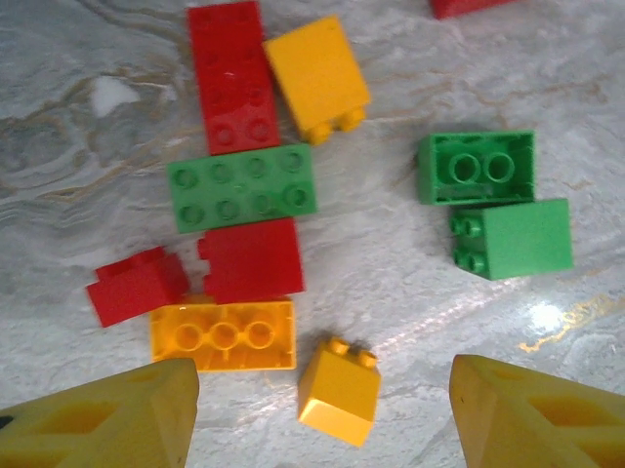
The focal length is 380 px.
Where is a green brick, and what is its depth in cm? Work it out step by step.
Pixel: (246, 187)
Opposite edges: (172, 198), (313, 177)
Size in pixels = sqrt((313 - 172)**2 + (198 - 177)**2) = 143 px
Physical size ~ 6.3 cm
Depth = focal length * physical size / size in pixels = 380 * 6.3 / 143 = 16.7 cm
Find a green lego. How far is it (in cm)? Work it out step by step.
Pixel: (486, 166)
Opposite edges: (418, 170), (533, 166)
Size in pixels = sqrt((533 - 418)**2 + (170 - 166)**2) = 115 px
Physical size ~ 5.0 cm
Depth = focal length * physical size / size in pixels = 380 * 5.0 / 115 = 16.5 cm
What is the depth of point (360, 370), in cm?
18.1
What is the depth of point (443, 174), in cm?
17.9
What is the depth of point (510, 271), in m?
0.17
